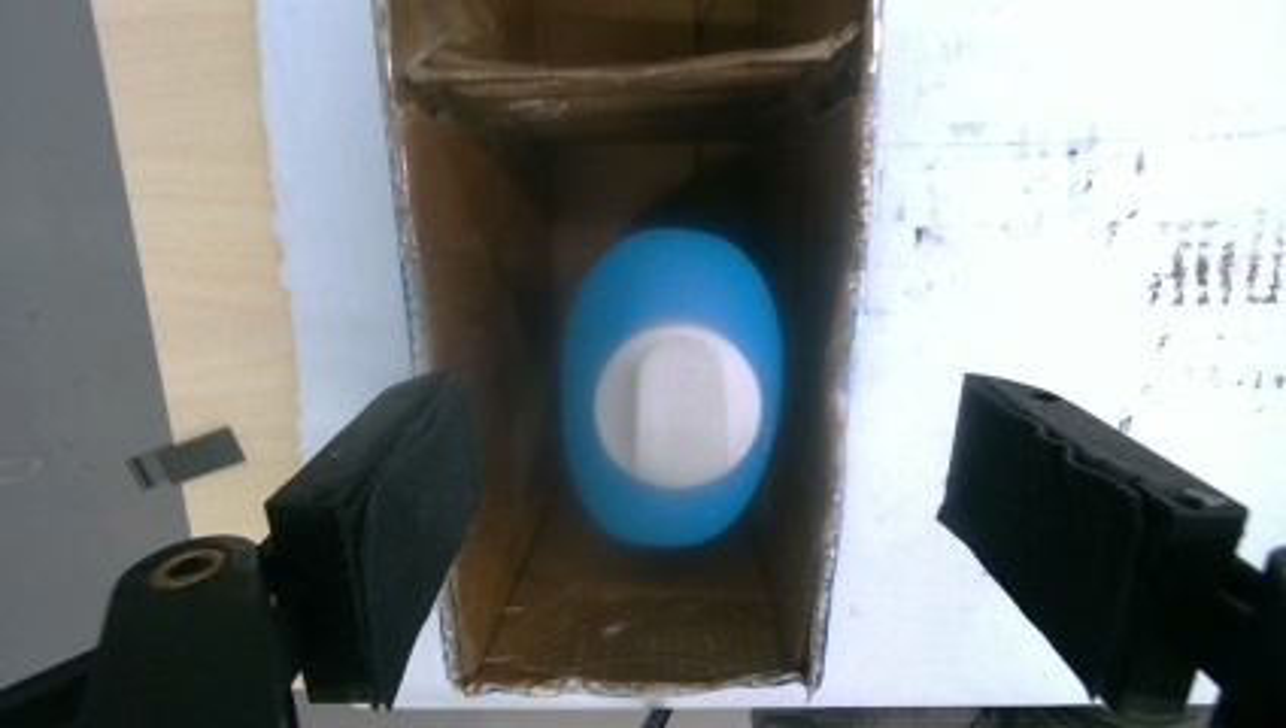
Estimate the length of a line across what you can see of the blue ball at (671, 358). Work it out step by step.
True size ≈ 7.4 cm
Edge pixels: (671, 229), (671, 544)
Size in the image = 544 − 229 = 315 px
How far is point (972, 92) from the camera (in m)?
0.290
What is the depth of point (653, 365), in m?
0.121
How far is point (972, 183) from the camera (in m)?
0.298
